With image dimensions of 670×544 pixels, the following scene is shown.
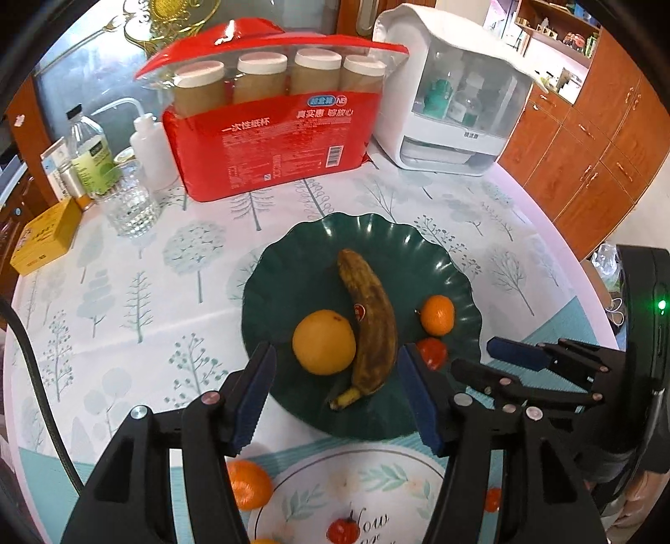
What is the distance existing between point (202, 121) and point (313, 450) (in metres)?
0.338

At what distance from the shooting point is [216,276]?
0.871ft

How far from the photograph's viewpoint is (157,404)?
0.186 metres

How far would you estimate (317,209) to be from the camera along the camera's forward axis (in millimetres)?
335

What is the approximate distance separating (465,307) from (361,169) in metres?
0.277

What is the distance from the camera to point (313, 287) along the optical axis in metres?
0.263

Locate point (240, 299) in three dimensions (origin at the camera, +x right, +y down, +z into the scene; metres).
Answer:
(-0.096, 0.017, 0.255)

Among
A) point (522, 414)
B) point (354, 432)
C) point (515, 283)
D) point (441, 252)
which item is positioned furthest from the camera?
point (515, 283)

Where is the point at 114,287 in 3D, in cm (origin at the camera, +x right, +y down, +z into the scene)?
(-27.6, 0.5, 23.8)

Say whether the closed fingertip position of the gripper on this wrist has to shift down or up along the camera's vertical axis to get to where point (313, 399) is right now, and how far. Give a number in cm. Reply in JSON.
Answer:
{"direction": "down", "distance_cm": 6.3}

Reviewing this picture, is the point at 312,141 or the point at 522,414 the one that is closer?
the point at 522,414

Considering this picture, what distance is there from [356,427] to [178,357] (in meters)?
0.180

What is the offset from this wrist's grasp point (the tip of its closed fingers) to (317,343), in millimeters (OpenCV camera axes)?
(-12, 11, 61)

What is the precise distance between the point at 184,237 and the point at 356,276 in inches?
8.81

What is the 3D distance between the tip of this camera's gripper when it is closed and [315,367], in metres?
0.073

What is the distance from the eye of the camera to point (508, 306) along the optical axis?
290mm

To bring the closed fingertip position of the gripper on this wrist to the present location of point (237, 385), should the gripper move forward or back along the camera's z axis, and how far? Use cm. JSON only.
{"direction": "back", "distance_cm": 4.6}

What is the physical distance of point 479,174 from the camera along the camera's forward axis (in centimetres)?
44.4

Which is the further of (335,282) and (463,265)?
(463,265)

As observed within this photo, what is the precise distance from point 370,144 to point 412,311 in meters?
0.353

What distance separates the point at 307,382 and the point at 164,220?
0.293m

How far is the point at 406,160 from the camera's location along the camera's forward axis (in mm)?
401

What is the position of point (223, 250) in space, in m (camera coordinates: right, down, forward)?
(-0.130, -0.039, 0.285)

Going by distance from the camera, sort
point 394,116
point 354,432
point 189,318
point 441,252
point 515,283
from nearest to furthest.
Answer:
point 354,432
point 189,318
point 441,252
point 515,283
point 394,116

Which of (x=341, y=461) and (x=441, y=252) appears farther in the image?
(x=441, y=252)

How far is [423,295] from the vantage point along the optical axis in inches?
10.73

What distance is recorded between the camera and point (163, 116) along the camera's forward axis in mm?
191
